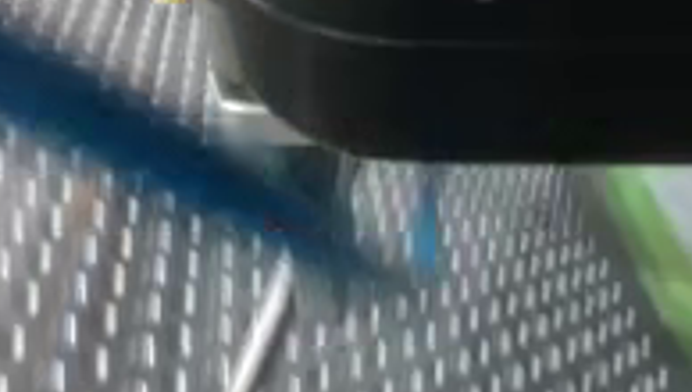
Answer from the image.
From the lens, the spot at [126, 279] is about 32 centimeters away.
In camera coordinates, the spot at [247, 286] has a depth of 34 centimeters.
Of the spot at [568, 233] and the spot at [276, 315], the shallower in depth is the spot at [276, 315].
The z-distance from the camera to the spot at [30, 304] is 29 centimeters.
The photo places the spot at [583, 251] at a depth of 48 centimeters.
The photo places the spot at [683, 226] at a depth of 57 centimeters.
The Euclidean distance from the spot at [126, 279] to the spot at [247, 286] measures 4 centimeters.
